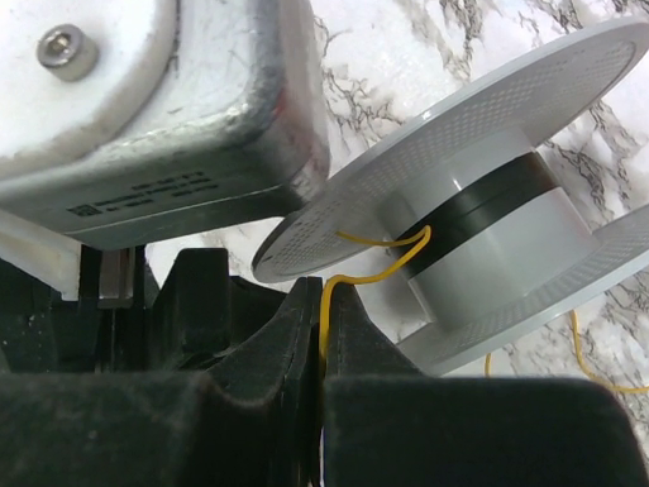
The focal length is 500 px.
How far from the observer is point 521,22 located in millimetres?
318

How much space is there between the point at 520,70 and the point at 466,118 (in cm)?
2.2

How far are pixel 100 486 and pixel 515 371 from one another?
1.056 ft

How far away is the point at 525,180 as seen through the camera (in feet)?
0.63

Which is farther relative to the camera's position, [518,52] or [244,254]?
[244,254]

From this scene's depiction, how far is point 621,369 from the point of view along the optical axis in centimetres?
29.6

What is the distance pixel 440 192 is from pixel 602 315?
17.8cm

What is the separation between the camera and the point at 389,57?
0.34 metres

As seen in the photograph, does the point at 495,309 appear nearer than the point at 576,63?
No

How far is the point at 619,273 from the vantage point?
0.408 feet

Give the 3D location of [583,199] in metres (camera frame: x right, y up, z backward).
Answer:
(0.164, 0.028, -0.305)

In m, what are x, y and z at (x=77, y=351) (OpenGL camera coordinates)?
(-0.075, -0.033, -0.155)

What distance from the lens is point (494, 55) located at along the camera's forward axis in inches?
12.72

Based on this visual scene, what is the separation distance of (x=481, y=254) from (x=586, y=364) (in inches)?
6.61

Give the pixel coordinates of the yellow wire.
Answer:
[370,240]

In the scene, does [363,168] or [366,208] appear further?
[366,208]

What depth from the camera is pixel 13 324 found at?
43.2 centimetres

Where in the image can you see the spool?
(509, 247)

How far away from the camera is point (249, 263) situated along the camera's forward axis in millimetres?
371
